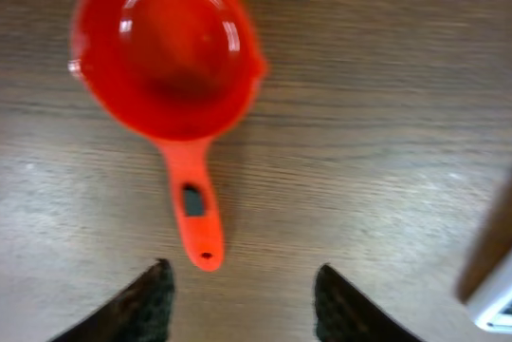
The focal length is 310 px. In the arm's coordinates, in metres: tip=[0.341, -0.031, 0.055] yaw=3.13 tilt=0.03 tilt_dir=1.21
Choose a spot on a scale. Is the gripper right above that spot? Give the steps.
Scale: pixel (509, 305)
Going straight down, the gripper lands at: (249, 178)
Gap right in the picture ~ 0.146 m
Gap up in the picture ~ -0.068 m
Picture right, in the arm's axes = (cos(yaw), sin(yaw)) = (cos(3.13), sin(3.13)) = (-1.000, 0.012)
Picture up, in the arm's axes = (-sin(yaw), cos(yaw)) = (-0.012, -1.000)
Move = gap right * picture right + gap up * picture up = 0.146 * (-1.000, 0.012) + (-0.068) * (-0.012, -1.000) = (-0.145, 0.070) m
New position = tip + move = (0.341, -0.031) + (-0.145, 0.070) = (0.196, 0.039) m
Length of the move = sqrt((-0.145)**2 + 0.070**2) = 0.161 m
Lined up (within 0.02 m)? 0.161 >= 0.02, so no
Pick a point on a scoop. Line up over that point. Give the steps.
Scoop: pixel (168, 63)
Going straight down, the gripper lands at: (249, 178)
Gap right in the picture ~ -0.034 m
Gap up in the picture ~ 0.056 m
Picture right, in the arm's axes = (cos(yaw), sin(yaw)) = (cos(3.13), sin(3.13)) = (-1.000, 0.012)
Picture up, in the arm's axes = (-sin(yaw), cos(yaw)) = (-0.012, -1.000)
Move = gap right * picture right + gap up * picture up = -0.034 * (-1.000, 0.012) + 0.056 * (-0.012, -1.000) = (0.033, -0.056) m
New position = tip + move = (0.341, -0.031) + (0.033, -0.056) = (0.374, -0.087) m
Length of the move = sqrt(0.033**2 + (-0.056)**2) = 0.065 m
Lined up already (within 0.02 m)? 0.065 >= 0.02, so no
